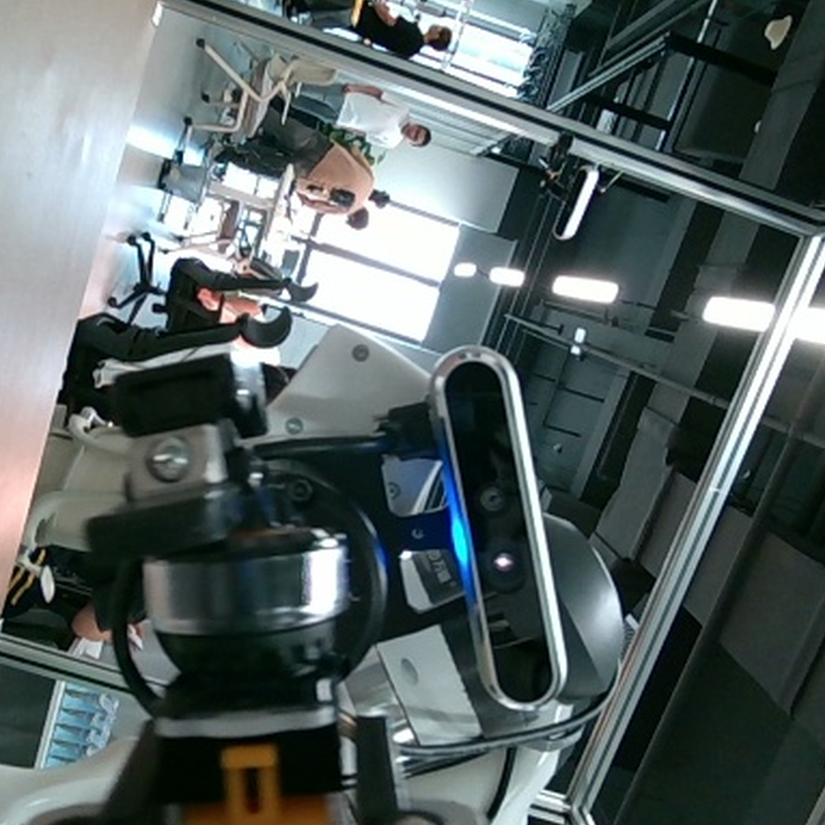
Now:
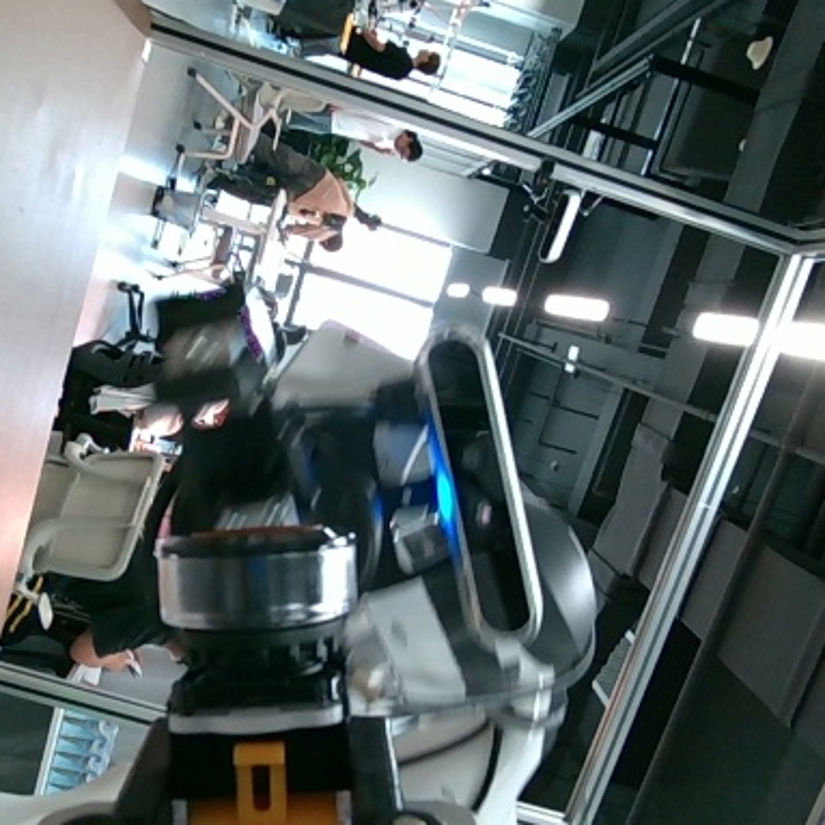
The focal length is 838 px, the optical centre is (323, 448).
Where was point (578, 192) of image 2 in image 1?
[595, 168]
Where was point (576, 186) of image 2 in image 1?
[593, 161]
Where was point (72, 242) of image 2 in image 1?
[79, 210]
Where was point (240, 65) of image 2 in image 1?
[252, 31]
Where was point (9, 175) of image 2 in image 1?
[16, 138]
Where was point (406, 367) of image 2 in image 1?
moved
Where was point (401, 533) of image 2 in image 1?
moved
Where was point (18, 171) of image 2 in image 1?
[25, 134]
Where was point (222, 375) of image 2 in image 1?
moved
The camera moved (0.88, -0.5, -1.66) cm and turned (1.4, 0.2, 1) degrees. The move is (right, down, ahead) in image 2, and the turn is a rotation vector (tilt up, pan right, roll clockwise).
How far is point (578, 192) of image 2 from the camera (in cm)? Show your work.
In image 1: (595, 168)
Lens distortion: small
Corrected for the turn = (595, 168) rotated by (-1.4, -0.2, -1) degrees = (585, 186)
Shift in x = 585 - 578 = 7 px, too small to triangulate
Depth ≈ 137.7 cm
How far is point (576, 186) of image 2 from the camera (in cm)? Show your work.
In image 1: (593, 161)
Lens distortion: small
Corrected for the turn = (593, 161) rotated by (-1.4, -0.2, -1) degrees = (583, 179)
Shift in x = 583 - 576 = 7 px, too small to triangulate
Depth ≈ 138.0 cm
